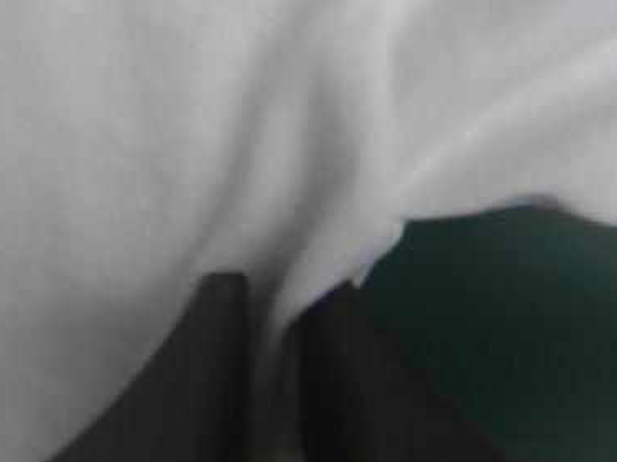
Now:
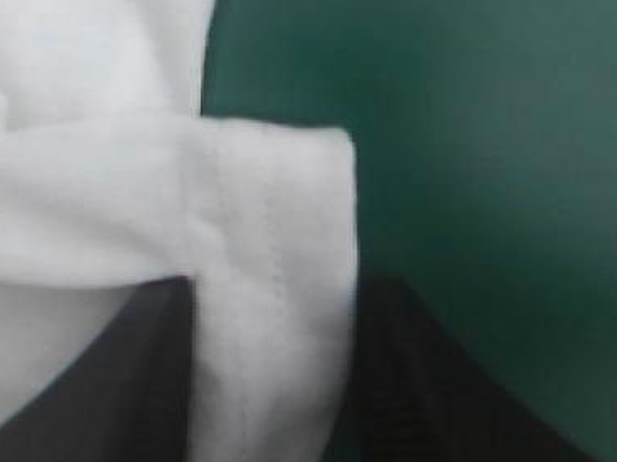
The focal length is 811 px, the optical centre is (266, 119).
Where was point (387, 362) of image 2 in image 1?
on the gripper
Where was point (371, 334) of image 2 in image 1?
on the gripper
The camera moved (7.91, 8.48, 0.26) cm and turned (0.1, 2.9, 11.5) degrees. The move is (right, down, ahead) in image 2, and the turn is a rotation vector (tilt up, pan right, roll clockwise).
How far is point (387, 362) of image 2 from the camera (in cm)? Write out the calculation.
In image 1: it moves with the camera, so can't triangulate
Depth ~ 9.9 cm
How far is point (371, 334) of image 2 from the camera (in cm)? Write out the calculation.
In image 1: it moves with the camera, so can't triangulate
Depth ~ 10.9 cm
